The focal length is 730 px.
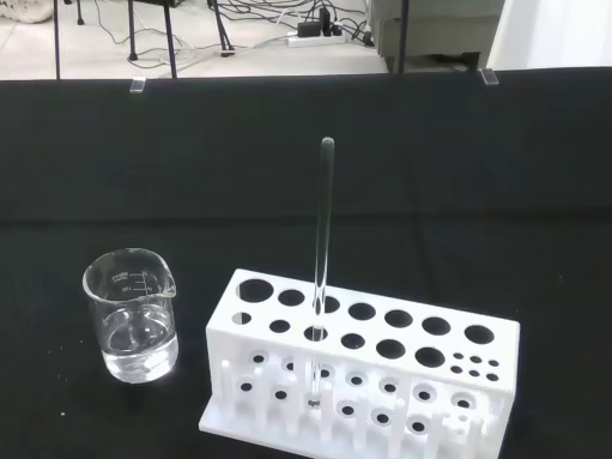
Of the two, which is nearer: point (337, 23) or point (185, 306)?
point (185, 306)

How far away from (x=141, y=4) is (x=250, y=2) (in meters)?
0.46

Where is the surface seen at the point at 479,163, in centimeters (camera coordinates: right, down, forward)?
(20.6, -7.8, 88.1)

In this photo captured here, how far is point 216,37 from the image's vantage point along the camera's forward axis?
2907mm

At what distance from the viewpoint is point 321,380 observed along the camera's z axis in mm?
563

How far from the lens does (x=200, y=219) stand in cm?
79.2

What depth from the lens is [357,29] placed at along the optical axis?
2.95 metres

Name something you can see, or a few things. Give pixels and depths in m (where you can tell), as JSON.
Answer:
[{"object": "small glass beaker", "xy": [131, 315]}, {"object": "white test tube rack", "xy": [361, 381], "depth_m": 0.559}, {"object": "clear glass rod", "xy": [320, 245]}]

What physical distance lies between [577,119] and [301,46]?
2.02 m

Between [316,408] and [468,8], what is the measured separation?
2093 millimetres

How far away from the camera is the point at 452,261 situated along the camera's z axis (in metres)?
0.74

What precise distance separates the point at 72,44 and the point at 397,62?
1.23 m

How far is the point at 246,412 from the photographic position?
0.59 meters

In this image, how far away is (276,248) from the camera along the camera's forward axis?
2.480ft

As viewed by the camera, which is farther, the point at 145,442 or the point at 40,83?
the point at 40,83

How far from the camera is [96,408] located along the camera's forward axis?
59.6cm

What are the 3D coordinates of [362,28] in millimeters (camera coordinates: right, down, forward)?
(223, -803, 2958)

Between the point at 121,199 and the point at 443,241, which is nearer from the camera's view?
the point at 443,241
